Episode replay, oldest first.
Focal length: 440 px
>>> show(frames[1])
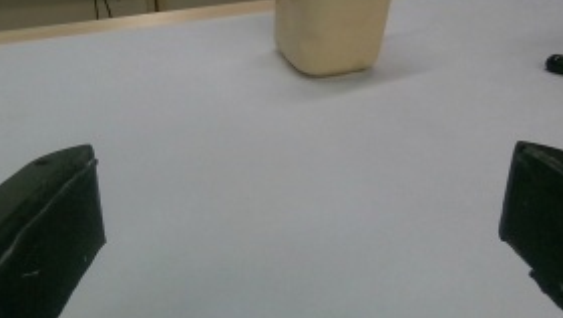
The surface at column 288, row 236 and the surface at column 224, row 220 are 3.7 centimeters apart.
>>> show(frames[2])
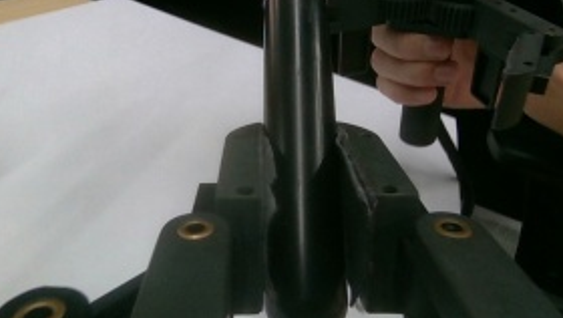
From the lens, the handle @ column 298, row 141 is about 9.9 centimeters away.
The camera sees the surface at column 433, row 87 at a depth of 28.4 centimeters.
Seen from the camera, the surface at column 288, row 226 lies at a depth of 9.5 centimeters.
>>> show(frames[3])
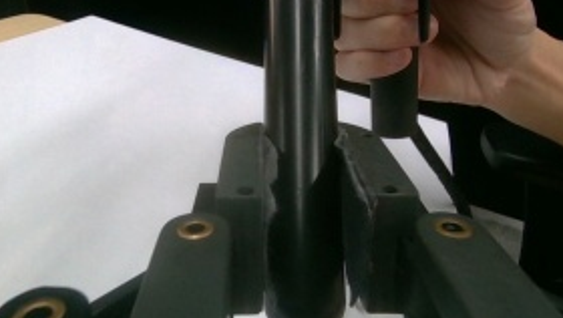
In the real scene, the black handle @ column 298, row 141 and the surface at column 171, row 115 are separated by 33.0 centimeters, point to point.
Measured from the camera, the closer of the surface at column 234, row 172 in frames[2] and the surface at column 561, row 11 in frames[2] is the surface at column 234, row 172 in frames[2].
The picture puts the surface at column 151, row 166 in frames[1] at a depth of 27.6 centimeters.
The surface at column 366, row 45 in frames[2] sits 23.6 centimeters from the camera.
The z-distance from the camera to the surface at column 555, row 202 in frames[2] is 42.3 centimeters.
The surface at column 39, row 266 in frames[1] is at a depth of 6.9 centimeters.
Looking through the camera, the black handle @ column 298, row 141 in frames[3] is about 9.7 centimeters away.
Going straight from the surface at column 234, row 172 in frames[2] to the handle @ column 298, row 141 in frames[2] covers 1.9 centimeters.
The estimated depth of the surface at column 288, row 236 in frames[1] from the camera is 23.8 centimeters.
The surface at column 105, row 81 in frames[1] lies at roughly 35.7 centimeters from the camera.
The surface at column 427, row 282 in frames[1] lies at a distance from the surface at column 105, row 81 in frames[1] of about 28.7 centimeters.
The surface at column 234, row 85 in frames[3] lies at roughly 49.5 centimeters from the camera.
